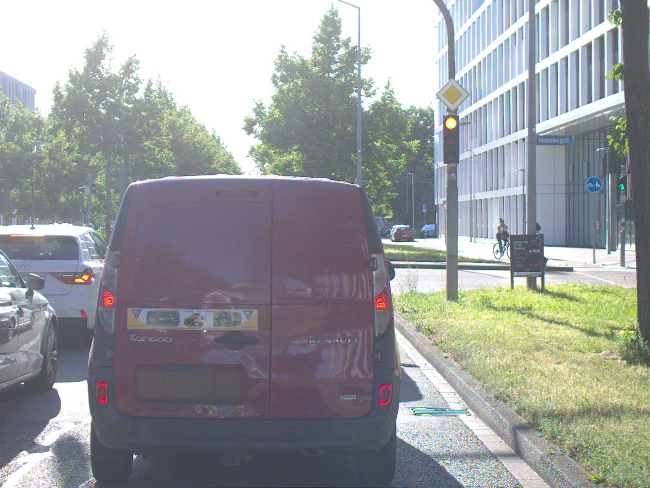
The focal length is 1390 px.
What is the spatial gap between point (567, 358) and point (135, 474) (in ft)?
23.3

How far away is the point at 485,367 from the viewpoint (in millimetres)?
13199

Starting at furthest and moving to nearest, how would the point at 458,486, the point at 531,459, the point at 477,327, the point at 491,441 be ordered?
the point at 477,327
the point at 491,441
the point at 531,459
the point at 458,486

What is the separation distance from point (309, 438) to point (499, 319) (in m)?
12.3

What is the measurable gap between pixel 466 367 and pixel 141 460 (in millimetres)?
6149

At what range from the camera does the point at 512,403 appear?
11.0 meters

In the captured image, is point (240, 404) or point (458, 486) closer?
point (240, 404)

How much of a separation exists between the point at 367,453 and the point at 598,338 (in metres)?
9.79

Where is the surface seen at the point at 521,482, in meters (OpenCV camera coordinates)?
(1.19, 1.43, 8.46)

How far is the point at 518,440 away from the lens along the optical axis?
382 inches

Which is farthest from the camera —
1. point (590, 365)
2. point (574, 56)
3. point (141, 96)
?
point (574, 56)

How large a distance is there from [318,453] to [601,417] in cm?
329

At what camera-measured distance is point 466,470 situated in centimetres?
880

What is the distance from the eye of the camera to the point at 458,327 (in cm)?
1776

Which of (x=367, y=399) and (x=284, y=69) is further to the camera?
(x=284, y=69)

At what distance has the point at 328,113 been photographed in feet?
223

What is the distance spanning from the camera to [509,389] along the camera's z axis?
1156 cm

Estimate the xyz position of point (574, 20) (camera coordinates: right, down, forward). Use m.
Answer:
(13.08, -11.63, 73.03)

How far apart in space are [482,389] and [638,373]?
65.4 inches

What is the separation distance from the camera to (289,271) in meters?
7.50

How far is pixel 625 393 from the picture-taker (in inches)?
446

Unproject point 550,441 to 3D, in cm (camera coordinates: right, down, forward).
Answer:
(148, 129, 918)

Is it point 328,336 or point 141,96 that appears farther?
point 141,96
